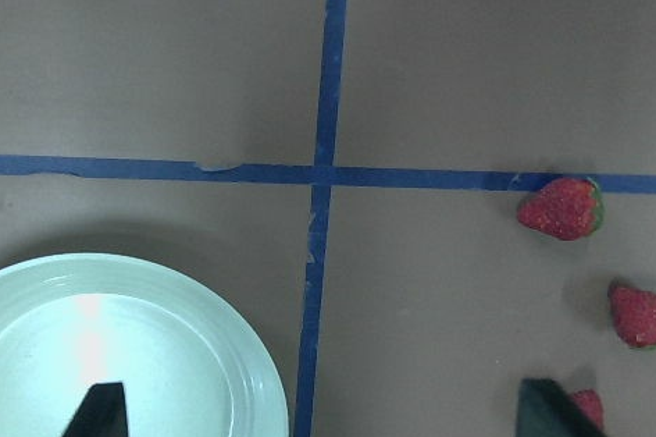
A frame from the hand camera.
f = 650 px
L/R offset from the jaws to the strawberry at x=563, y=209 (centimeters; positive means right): +12.5
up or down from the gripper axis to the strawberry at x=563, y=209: up
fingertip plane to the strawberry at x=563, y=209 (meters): 0.166
